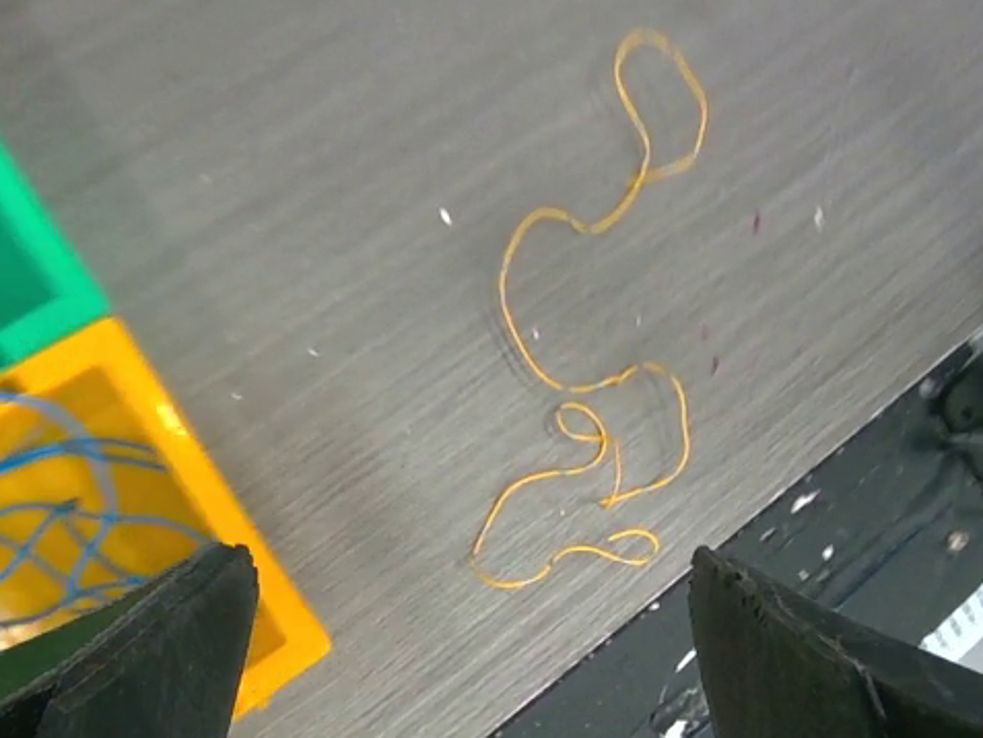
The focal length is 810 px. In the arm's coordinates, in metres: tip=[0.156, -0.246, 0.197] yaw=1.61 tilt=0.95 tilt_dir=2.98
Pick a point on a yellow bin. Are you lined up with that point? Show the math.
Yellow bin: pixel (95, 372)
Going straight down, the gripper lands at: (354, 530)
Offset right in the image ≈ -0.083 m
Offset up in the image ≈ 0.049 m
Image right, in the arm's axes = (cos(yaw), sin(yaw)) = (cos(1.61), sin(1.61)) = (-0.039, 0.999)
Image up, in the arm's axes = (-sin(yaw), cos(yaw)) = (-0.999, -0.039)
Move = offset right * image right + offset up * image up = -0.083 * (-0.039, 0.999) + 0.049 * (-0.999, -0.039) = (-0.046, -0.085) m
Target = tip + move = (0.156, -0.246) + (-0.046, -0.085) = (0.110, -0.331) m
Length of the move = sqrt((-0.046)^2 + (-0.085)^2) = 0.097 m
Lined up (within 0.02 m)? 0.097 >= 0.02, so no
